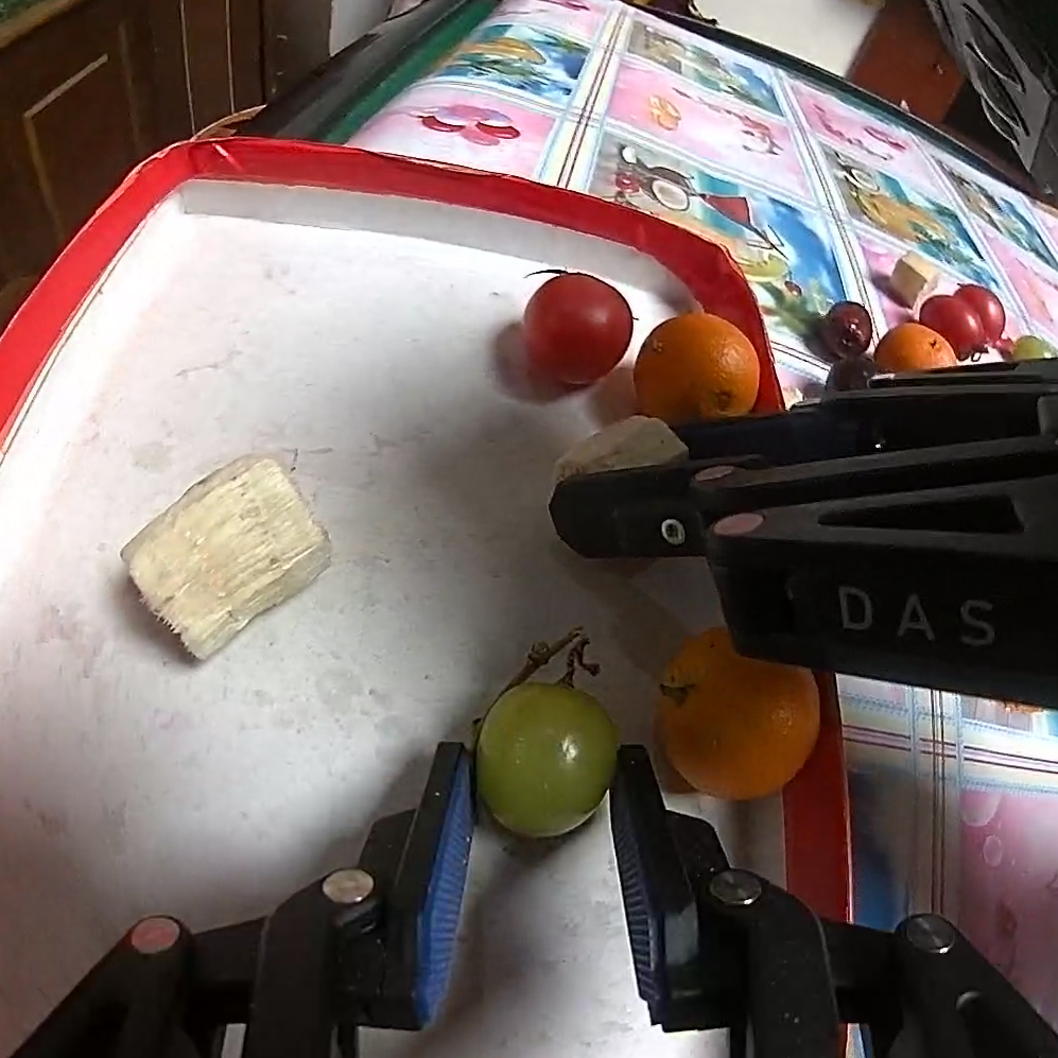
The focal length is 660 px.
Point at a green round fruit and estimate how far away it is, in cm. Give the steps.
Location: (545, 740)
Edge pixels: (542, 836), (550, 683)
Size in pixels = sqrt((550 - 542)**2 + (836 - 683)**2) = 153 px
Actual size ~ 2.7 cm
Depth = focal length * actual size / size in pixels = 660 * 2.7 / 153 = 11.6 cm
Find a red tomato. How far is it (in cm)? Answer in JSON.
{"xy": [575, 318], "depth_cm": 15.6}
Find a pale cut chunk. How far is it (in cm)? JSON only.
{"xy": [239, 543], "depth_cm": 10.9}
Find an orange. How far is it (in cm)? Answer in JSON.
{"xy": [734, 721], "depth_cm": 11.5}
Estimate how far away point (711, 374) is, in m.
0.155
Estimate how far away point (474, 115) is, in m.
0.242
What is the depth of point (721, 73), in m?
0.369
